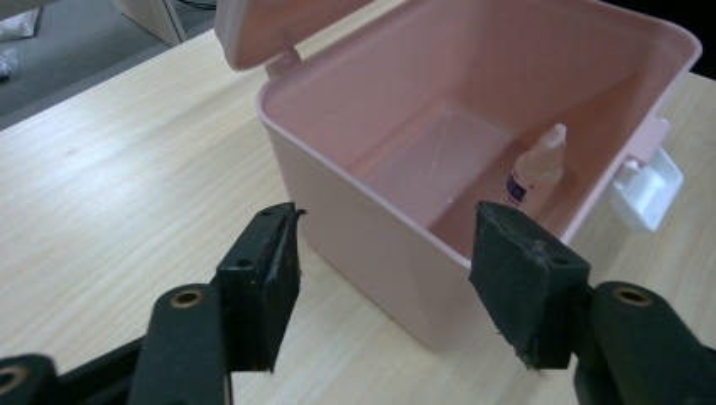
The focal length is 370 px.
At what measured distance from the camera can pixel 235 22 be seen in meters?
0.168

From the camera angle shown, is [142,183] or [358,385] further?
[142,183]

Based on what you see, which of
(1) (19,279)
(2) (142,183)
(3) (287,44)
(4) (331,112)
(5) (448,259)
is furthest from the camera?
(2) (142,183)

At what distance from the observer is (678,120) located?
34.9 centimetres

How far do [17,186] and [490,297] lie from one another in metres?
0.407

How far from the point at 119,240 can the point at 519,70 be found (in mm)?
345

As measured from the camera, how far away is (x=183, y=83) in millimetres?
405

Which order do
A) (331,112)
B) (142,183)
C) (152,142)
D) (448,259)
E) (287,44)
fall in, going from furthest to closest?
(152,142) → (142,183) → (331,112) → (287,44) → (448,259)

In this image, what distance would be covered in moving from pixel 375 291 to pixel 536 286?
0.164 metres

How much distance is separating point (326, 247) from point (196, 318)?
0.185 metres

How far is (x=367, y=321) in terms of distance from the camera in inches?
9.59

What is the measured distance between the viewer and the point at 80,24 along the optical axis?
1.799 meters

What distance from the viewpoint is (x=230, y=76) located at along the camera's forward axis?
1.343 feet

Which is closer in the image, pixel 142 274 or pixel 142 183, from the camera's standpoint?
pixel 142 274

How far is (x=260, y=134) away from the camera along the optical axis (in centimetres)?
35.3

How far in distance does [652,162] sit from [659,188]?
0.013 metres

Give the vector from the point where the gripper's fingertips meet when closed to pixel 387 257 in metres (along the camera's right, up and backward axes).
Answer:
(0.005, -0.019, -0.064)

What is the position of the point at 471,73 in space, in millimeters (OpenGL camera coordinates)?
(101, 115, -325)

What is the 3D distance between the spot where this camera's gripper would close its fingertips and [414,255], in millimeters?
44

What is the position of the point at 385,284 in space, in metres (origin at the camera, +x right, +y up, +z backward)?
(0.016, -0.046, -0.206)

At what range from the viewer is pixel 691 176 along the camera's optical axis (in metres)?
0.308

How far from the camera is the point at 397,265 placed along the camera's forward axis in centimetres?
17.4

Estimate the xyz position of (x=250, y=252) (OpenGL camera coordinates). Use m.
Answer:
(-0.022, -0.010, -0.075)

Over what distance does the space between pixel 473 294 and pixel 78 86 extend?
1866 millimetres

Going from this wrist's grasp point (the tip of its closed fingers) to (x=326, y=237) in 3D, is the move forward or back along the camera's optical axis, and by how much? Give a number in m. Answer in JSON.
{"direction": "forward", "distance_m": 0.116}

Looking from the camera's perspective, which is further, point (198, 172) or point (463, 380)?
point (198, 172)

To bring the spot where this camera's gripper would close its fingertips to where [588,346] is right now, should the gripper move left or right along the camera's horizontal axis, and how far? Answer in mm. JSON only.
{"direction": "right", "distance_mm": 32}
